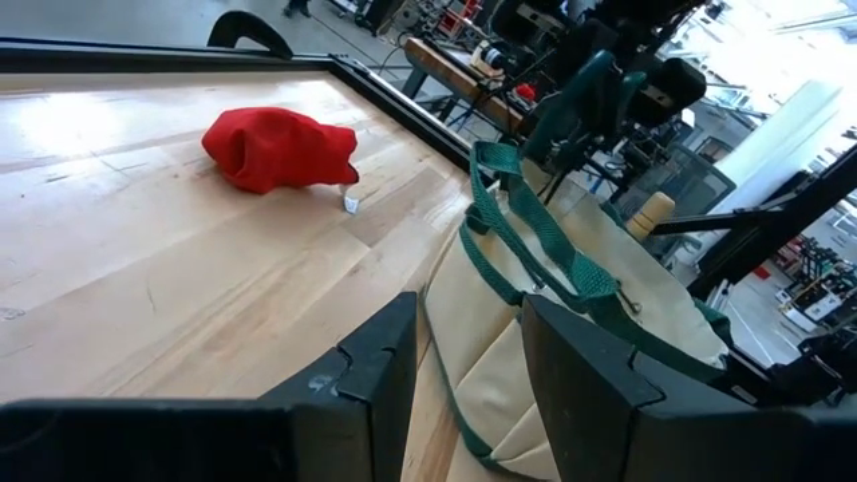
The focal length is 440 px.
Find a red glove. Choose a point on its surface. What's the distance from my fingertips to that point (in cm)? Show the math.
Where the fingertips would meet: pixel (471, 320), depth ~ 11.0 cm
Red glove: pixel (272, 147), depth ~ 34.6 cm
Ahead = object depth - fingertip depth = 34.6 - 11.0 = 23.6 cm
Right of the fingertips ~ -13.7 cm
Down from the fingertips ~ -9.6 cm
Straight-line distance = sqrt(ahead**2 + right**2 + down**2) = sqrt(23.6**2 + (-13.7)**2 + (-9.6)**2) = 28.9 cm
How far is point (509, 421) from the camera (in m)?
0.267
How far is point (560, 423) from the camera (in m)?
0.083
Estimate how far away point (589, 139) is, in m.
0.341
